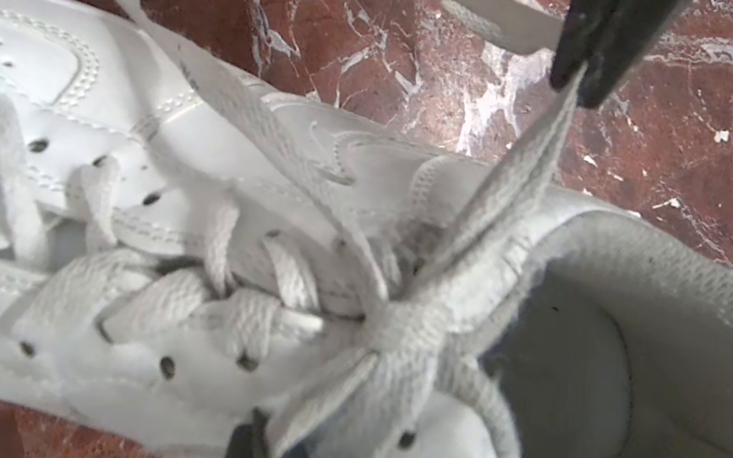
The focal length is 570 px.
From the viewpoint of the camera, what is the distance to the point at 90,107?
110 millimetres

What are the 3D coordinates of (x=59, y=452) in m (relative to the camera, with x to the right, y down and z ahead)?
(-0.092, 0.061, 0.167)

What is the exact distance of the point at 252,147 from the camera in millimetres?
115

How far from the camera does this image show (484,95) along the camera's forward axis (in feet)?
0.752

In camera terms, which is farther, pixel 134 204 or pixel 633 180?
pixel 633 180

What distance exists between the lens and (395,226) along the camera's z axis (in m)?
0.105

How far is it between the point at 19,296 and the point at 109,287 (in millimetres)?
16

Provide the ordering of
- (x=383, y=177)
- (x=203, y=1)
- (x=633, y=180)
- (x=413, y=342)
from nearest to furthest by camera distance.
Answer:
(x=413, y=342) < (x=383, y=177) < (x=203, y=1) < (x=633, y=180)

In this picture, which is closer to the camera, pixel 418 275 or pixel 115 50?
pixel 418 275

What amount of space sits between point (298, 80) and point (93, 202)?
11.2 centimetres

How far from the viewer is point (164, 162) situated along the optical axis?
109 mm

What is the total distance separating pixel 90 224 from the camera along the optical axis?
0.322 ft

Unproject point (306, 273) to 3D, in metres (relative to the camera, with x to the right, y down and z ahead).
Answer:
(-0.011, 0.006, 0.095)

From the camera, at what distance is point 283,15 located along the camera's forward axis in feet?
0.638

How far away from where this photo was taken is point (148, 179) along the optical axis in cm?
10.5

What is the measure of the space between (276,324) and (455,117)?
15.0 centimetres

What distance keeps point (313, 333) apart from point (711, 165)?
9.70 inches

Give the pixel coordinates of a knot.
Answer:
(399,329)
